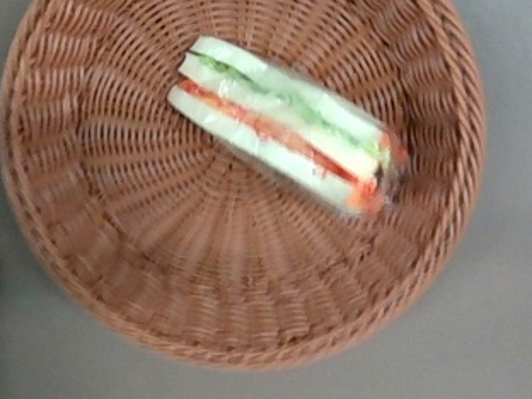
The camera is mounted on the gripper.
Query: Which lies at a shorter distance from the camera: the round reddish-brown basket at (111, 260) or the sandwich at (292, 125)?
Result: the sandwich
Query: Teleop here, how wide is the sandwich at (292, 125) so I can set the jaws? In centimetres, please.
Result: 5.1 cm
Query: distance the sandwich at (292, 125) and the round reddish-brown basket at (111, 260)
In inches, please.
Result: 6.8 in
